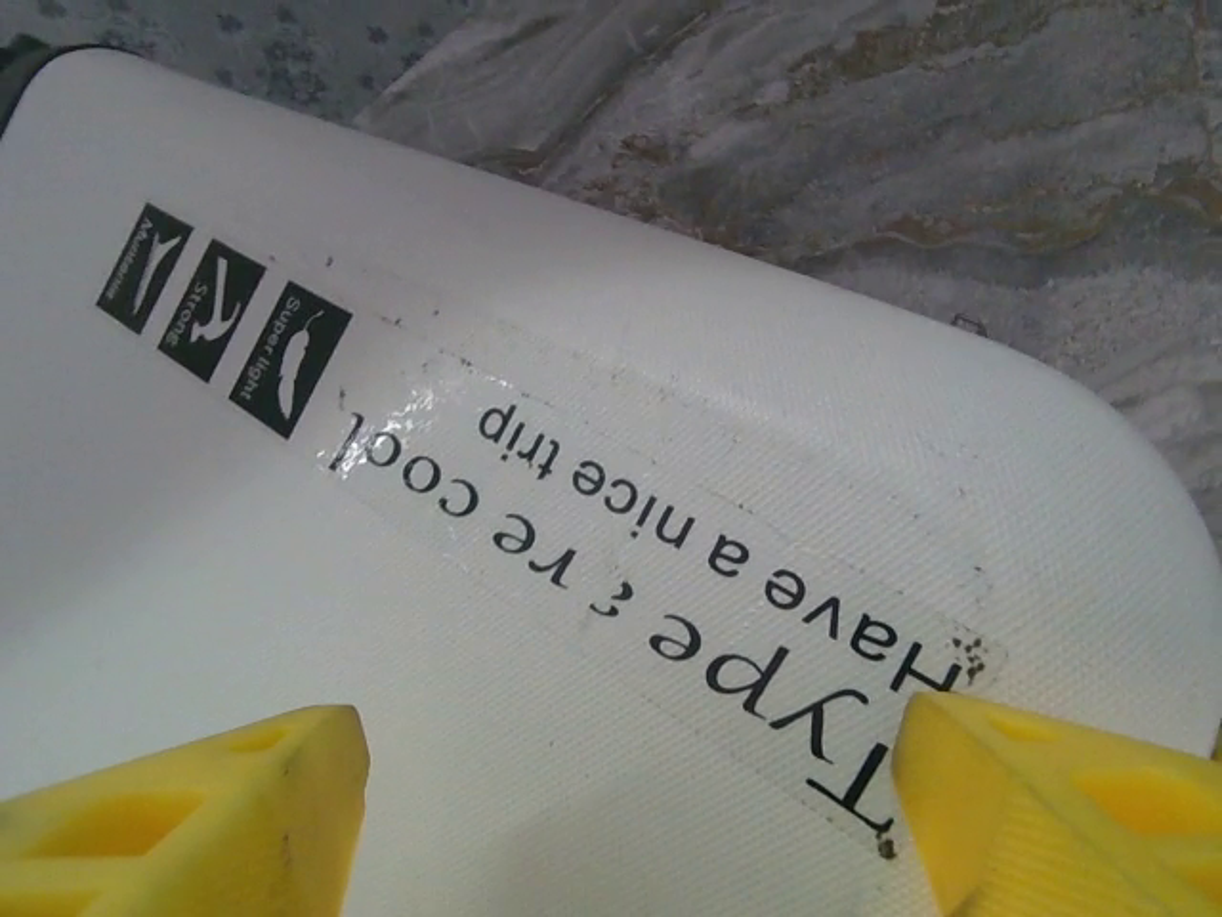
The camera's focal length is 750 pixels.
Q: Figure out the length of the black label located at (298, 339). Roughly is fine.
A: Approximately 0.03 meters.
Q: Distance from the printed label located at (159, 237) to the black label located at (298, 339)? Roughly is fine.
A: Approximately 0.06 meters.
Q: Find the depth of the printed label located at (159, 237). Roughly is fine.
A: Approximately 0.20 meters.
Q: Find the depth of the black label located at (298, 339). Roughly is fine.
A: Approximately 0.17 meters.
